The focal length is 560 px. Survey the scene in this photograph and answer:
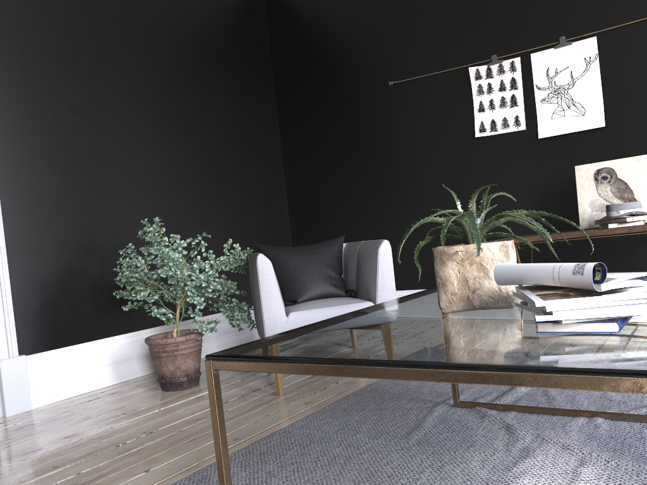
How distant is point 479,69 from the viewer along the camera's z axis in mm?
4460

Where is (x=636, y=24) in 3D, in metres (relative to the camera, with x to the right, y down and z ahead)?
(2.14, -1.57, 3.82)

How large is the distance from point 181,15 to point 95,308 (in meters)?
2.58

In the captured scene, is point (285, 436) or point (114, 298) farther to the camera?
point (114, 298)

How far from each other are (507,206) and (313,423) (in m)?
2.67

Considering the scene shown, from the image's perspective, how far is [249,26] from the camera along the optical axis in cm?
546

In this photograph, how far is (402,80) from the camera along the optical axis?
484 centimetres

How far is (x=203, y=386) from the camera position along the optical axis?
3.54 meters

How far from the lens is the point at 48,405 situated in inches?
138

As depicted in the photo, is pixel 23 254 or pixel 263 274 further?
pixel 23 254

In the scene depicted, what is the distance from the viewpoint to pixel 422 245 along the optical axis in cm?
170

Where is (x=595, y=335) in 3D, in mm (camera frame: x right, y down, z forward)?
(536, 161, 1103)

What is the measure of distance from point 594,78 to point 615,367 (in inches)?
148

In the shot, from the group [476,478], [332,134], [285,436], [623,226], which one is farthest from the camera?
[332,134]

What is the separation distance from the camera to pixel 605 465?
178cm

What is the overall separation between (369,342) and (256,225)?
161 inches

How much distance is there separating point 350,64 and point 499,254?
3994mm

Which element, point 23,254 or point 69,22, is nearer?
point 23,254

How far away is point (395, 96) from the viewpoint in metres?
4.92

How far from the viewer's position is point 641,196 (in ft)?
11.9

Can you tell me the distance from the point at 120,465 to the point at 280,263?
1553 millimetres

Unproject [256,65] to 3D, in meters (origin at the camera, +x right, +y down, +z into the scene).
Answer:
(-0.65, -1.84, 5.49)

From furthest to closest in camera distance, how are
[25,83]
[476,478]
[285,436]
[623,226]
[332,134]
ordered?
1. [332,134]
2. [25,83]
3. [623,226]
4. [285,436]
5. [476,478]
